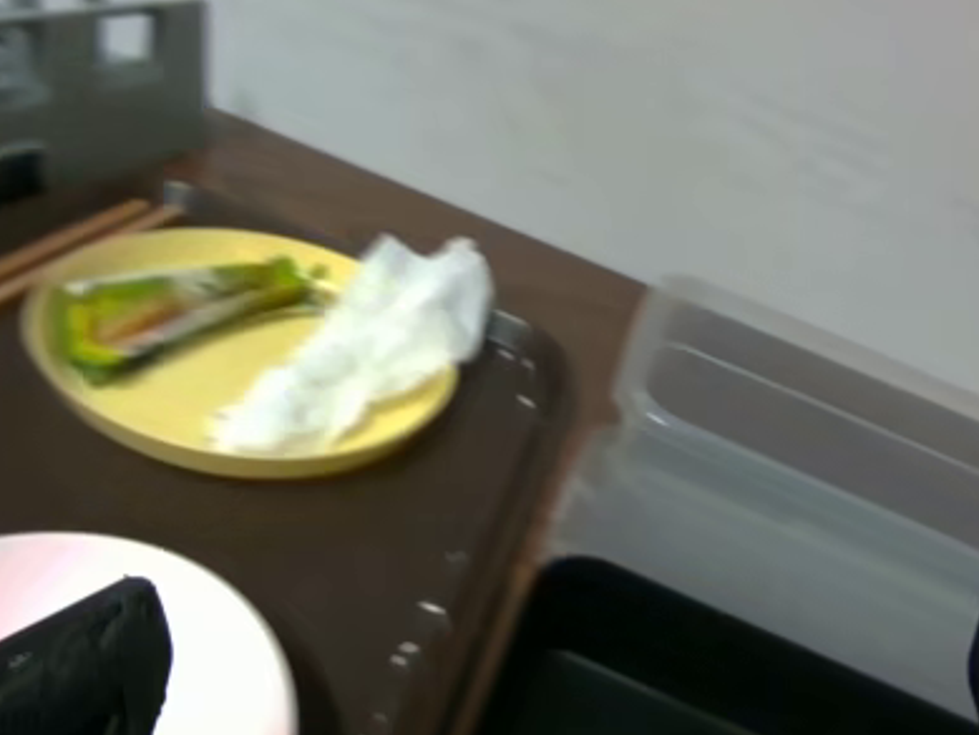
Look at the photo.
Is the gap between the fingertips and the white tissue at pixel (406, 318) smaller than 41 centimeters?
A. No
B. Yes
B
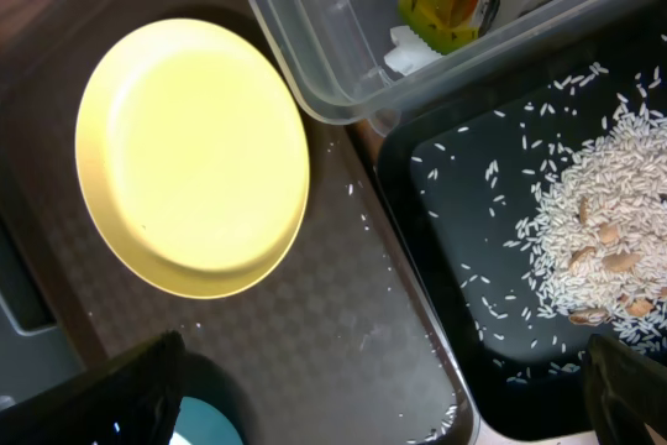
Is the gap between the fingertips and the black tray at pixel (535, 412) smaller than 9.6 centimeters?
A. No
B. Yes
A
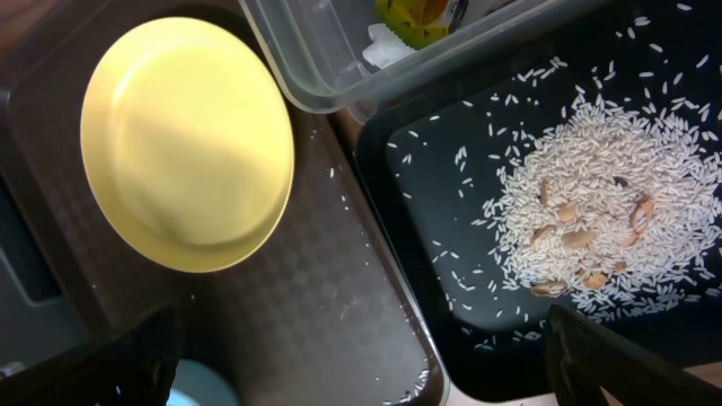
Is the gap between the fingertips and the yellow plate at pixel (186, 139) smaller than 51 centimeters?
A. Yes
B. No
A
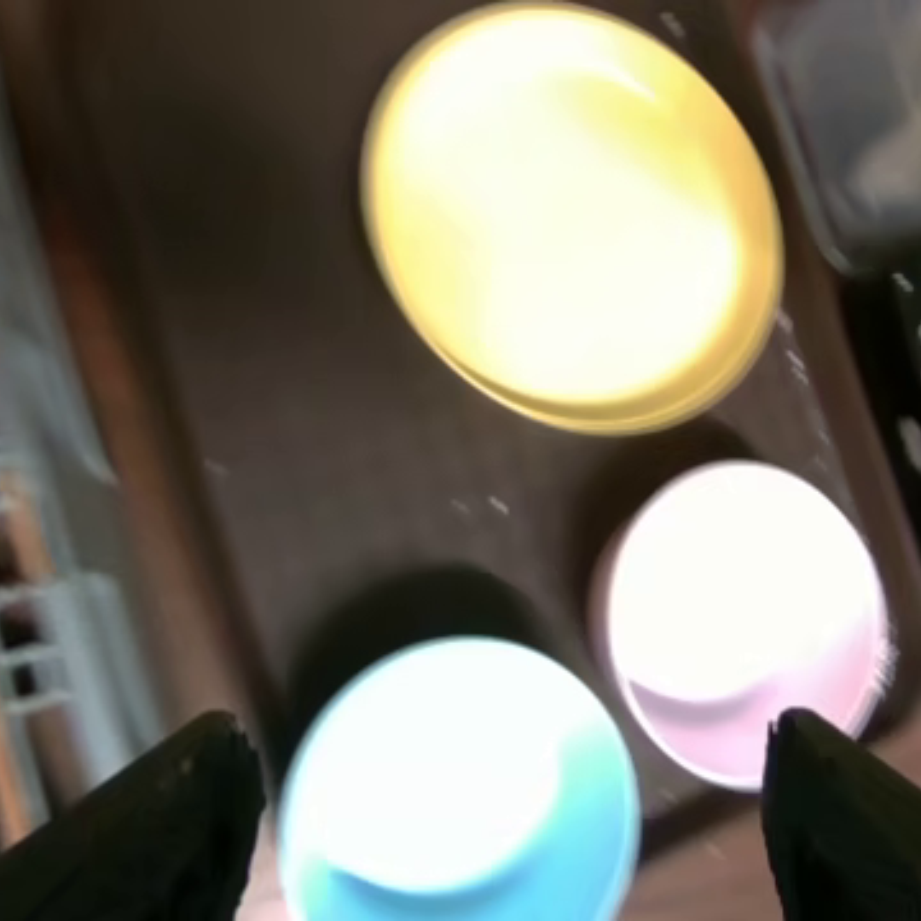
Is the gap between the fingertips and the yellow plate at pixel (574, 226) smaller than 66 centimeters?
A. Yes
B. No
A
